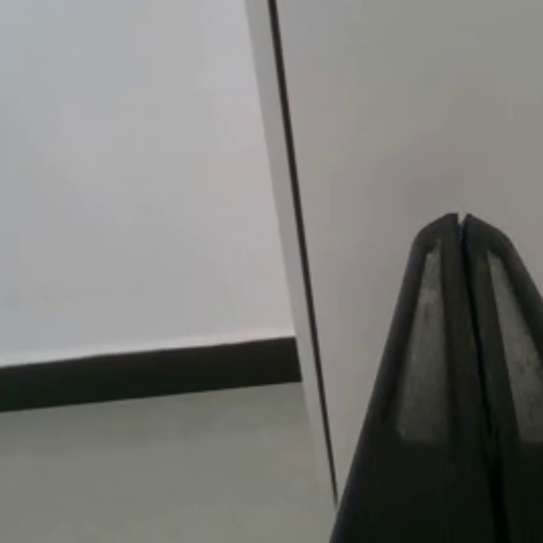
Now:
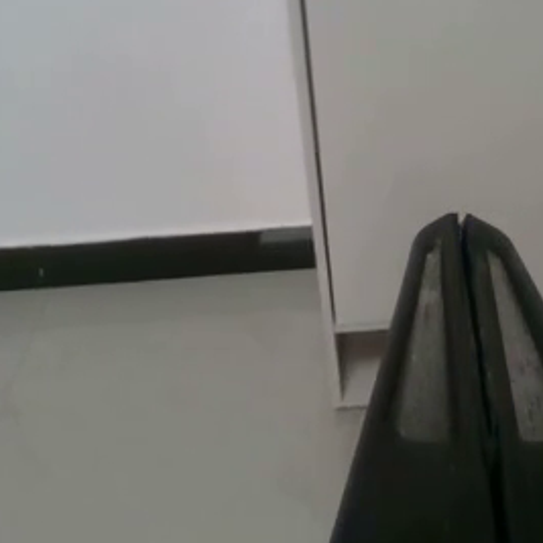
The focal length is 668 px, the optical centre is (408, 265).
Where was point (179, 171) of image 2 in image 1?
[139, 280]
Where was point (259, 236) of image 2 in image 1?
[240, 349]
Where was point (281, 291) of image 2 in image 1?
[269, 409]
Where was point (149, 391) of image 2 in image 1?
out of view
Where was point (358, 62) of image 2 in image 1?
[361, 220]
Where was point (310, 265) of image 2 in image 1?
[302, 377]
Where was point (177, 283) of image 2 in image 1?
[143, 404]
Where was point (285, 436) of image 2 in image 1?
out of view
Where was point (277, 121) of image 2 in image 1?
[258, 220]
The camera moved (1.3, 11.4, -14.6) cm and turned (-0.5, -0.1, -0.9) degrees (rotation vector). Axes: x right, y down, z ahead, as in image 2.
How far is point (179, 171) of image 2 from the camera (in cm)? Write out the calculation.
Same point in image 1: (139, 280)
Lens distortion: small
With the camera's turn undone = (139, 280) rotated by (0.5, 0.1, 0.9) degrees = (140, 270)
Shift in y = 270 - 171 = 99 px
Pixels from centre = 270 - 265 = 5 px
Depth = (focal length · move down - pixels from centre · move ahead) / shift = (668 · 11.4 - 5 · (-14.6)) / 99 = (7615.2 - (-73)) / 99 = 7688.2 / 99 = 77.7 cm
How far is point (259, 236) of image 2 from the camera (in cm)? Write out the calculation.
Same point in image 1: (240, 349)
Lens distortion: small
With the camera's turn undone = (240, 349) rotated by (0.5, 0.1, 0.9) degrees = (240, 340)
Shift in y = 340 - 236 = 104 px
Pixels from centre = 340 - 265 = 75 px
Depth = (focal length · move down - pixels from centre · move ahead) / shift = (668 · 11.4 - 75 · (-14.6)) / 104 = (7615.2 - (-1095)) / 104 = 8710.2 / 104 = 83.8 cm
